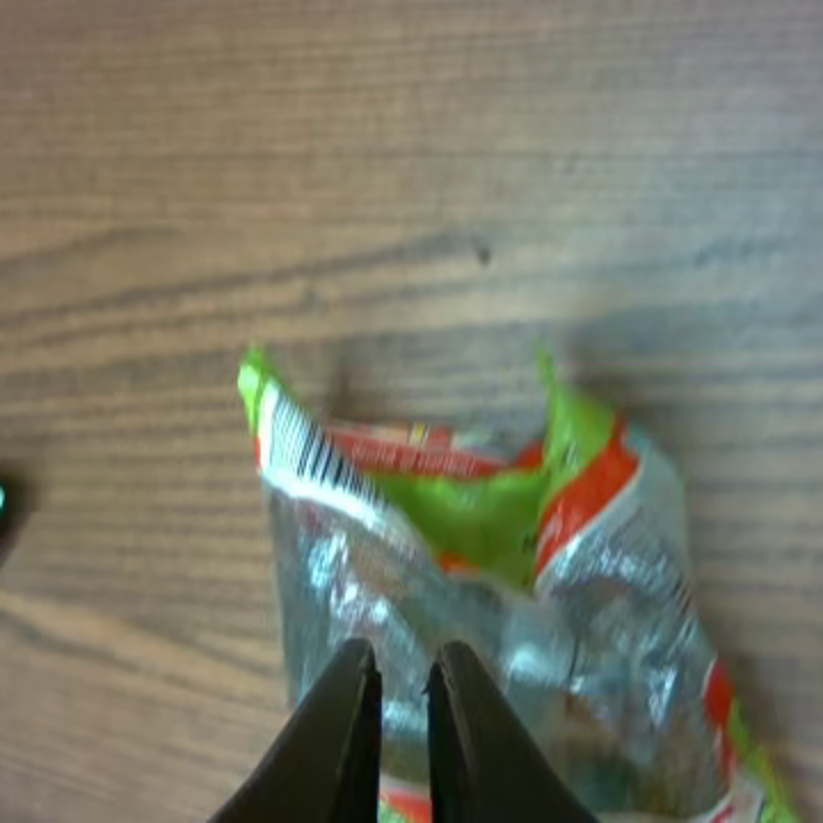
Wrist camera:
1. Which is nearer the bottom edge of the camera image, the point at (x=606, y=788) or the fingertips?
the point at (x=606, y=788)
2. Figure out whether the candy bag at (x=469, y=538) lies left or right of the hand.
right
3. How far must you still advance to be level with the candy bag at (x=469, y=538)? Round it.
3 inches
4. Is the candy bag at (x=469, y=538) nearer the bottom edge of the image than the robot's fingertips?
no
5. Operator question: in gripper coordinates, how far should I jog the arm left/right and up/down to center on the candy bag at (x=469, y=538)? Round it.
1 inch right, 1 inch down
